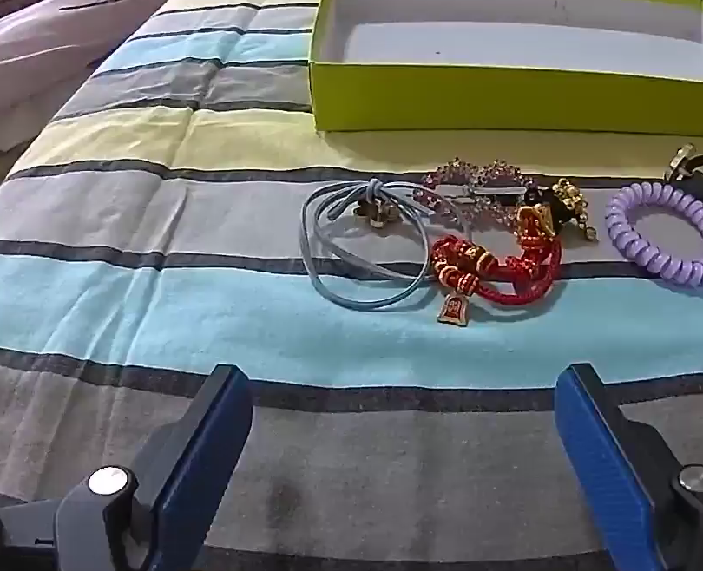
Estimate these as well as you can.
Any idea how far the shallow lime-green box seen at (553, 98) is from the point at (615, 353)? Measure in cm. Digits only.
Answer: 12.4
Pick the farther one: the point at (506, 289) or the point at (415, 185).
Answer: point at (415, 185)
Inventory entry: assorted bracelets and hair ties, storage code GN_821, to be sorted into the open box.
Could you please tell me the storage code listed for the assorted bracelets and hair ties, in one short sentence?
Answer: The storage code is GN_821.
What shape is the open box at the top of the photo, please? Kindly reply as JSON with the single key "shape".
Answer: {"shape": "rectangular"}
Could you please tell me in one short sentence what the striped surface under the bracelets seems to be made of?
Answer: It seems to be made of woven fabric.
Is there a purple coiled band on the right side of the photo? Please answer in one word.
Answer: Yes
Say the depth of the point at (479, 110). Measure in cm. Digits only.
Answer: 22.4
